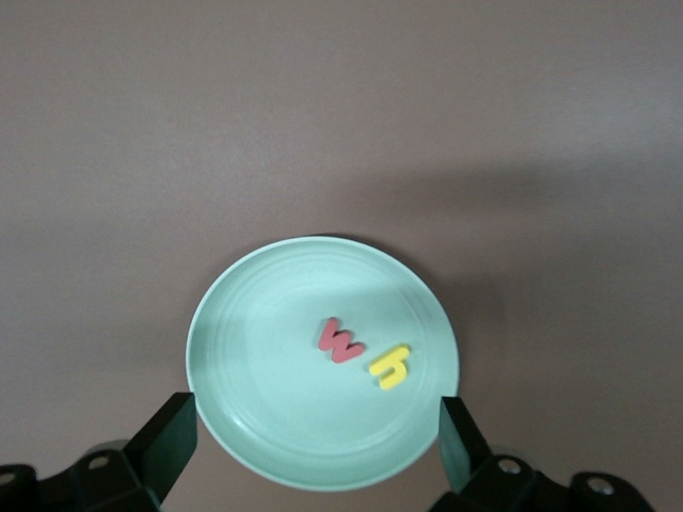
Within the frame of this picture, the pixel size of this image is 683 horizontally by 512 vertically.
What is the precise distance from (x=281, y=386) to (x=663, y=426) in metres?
0.30

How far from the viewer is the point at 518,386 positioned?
323 millimetres

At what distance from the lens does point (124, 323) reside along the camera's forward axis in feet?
1.09

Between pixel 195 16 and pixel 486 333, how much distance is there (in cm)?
31.1

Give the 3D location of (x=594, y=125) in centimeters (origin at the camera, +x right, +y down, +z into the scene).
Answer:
(17.2, -9.3, 28.2)

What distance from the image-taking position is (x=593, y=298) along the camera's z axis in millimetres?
305

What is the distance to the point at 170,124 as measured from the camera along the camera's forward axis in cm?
30.0

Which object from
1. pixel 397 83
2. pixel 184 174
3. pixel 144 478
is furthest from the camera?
pixel 184 174

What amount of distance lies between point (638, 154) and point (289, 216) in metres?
0.25

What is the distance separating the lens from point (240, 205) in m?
0.31

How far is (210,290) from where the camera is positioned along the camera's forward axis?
0.29 meters

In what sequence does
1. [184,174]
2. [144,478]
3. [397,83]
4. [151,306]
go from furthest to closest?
[151,306] → [184,174] → [397,83] → [144,478]

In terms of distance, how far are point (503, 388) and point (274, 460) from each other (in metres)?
0.19

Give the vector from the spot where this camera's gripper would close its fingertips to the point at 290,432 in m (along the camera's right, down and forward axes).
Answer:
(-0.034, 0.078, 0.171)

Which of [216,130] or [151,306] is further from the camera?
[151,306]

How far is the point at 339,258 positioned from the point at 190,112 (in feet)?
0.49

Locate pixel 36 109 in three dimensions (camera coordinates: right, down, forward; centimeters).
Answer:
(-22.8, -11.2, 30.3)

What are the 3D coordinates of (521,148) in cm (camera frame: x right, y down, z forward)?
(12.4, -7.8, 28.8)

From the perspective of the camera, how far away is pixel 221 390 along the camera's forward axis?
32.3 cm

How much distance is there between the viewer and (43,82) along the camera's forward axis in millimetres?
300

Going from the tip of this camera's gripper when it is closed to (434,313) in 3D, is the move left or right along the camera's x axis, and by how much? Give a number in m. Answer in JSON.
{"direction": "right", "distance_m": 0.074}

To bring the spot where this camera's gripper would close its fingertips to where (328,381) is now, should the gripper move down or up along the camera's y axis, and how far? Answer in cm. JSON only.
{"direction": "down", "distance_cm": 3.3}

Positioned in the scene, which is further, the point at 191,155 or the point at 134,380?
the point at 134,380

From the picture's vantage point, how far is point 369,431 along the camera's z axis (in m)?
0.33

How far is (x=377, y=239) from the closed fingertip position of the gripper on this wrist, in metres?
0.17

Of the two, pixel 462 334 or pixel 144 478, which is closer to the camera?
pixel 144 478

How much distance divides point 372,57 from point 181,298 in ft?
0.75
